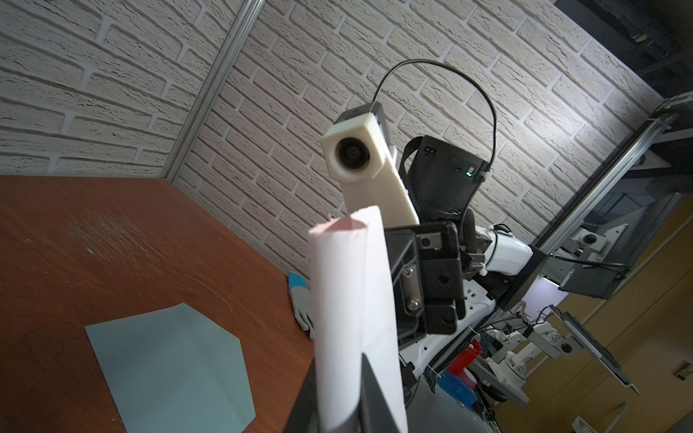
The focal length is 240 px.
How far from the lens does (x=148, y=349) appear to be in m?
0.344

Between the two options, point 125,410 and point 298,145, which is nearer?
point 125,410

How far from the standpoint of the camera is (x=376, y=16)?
64.8cm

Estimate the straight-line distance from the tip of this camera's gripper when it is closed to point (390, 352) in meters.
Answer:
0.029

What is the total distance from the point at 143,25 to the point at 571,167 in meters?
1.070

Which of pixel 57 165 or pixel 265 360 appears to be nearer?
pixel 265 360

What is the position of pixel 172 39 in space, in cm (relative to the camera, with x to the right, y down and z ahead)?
(-39.4, -41.0, 57.3)

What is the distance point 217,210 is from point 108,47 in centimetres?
42.9

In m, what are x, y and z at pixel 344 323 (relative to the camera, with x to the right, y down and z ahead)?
(0.001, 0.023, 0.063)

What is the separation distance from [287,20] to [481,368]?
4.777ft

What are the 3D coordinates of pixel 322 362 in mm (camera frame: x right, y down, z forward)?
(-5, 34, 65)

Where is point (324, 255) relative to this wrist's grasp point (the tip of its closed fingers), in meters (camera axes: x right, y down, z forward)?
(-0.003, -0.044, -0.035)

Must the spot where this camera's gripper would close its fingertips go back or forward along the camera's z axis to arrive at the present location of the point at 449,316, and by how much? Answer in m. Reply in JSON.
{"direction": "forward", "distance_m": 0.070}

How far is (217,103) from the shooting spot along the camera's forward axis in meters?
0.747

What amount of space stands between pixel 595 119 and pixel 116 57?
112.8cm

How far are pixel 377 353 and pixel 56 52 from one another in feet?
2.253

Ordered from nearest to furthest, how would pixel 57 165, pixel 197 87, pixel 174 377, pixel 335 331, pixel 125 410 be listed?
pixel 335 331
pixel 125 410
pixel 174 377
pixel 57 165
pixel 197 87

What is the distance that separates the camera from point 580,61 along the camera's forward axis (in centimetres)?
60.9

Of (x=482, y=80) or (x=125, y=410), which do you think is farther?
(x=482, y=80)

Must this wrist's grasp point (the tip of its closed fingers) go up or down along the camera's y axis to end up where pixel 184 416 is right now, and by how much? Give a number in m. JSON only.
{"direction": "down", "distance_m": 0.175}

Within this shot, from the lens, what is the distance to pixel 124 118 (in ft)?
1.911

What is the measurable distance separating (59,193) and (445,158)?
0.674 m

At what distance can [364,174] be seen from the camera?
0.156 meters

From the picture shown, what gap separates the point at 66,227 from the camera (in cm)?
41.6

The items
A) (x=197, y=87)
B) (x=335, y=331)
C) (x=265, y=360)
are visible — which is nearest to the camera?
(x=335, y=331)

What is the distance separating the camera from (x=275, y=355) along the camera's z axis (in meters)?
0.476

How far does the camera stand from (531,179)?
0.670m
